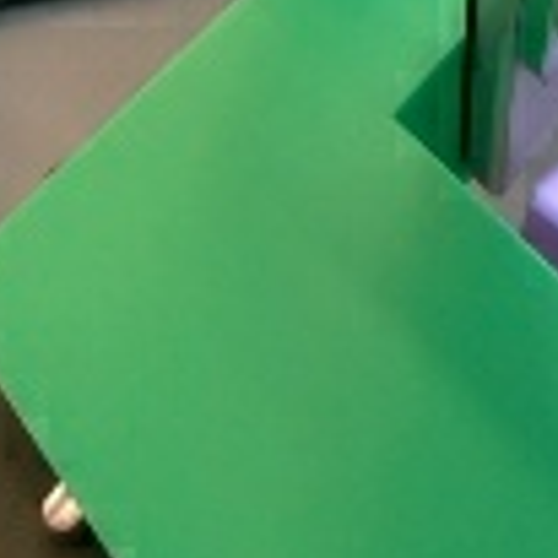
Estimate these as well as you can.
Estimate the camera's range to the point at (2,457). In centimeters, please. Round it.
approx. 22 centimeters
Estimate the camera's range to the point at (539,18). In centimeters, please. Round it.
approx. 11 centimeters
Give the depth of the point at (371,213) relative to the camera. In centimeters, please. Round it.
approx. 11 centimeters
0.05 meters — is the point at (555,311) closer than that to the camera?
no
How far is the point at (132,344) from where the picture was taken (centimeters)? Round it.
approx. 11 centimeters
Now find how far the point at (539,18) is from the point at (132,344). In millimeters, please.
approx. 61 millimeters
